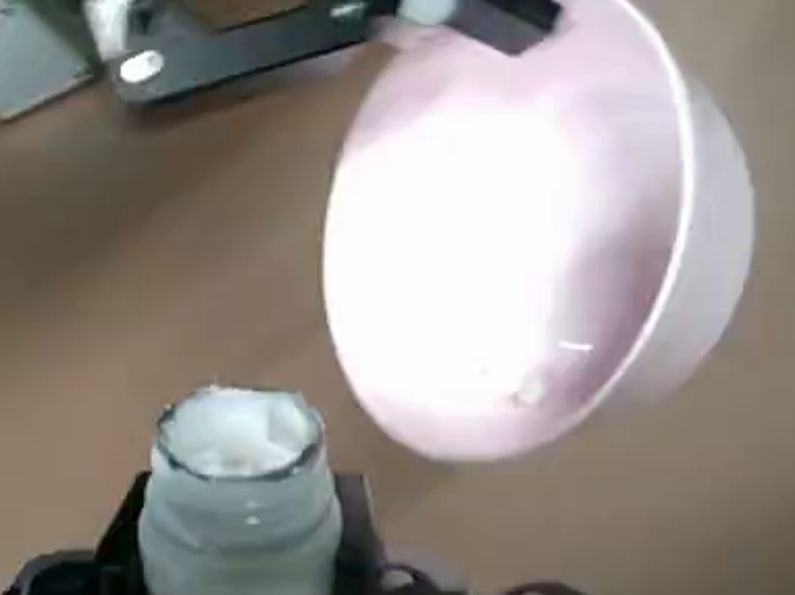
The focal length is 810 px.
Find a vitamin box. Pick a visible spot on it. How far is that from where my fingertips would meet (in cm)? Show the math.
Where the fingertips would meet: at (254, 514), depth ≈ 15.6 cm
Vitamin box: at (234, 512), depth ≈ 11.7 cm
Ahead = object depth - fingertip depth = 11.7 - 15.6 = -3.9 cm
Right of the fingertips ≈ -0.1 cm
Down from the fingertips ≈ -1.3 cm
Total distance = √(ahead² + right² + down²) = √((-3.9)² + (-0.1)² + (-1.3)²) = 4.1 cm
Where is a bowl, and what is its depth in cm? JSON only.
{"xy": [525, 265], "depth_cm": 27.1}
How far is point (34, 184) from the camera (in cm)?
80.4
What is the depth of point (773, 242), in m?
0.399
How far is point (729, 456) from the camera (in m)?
0.361
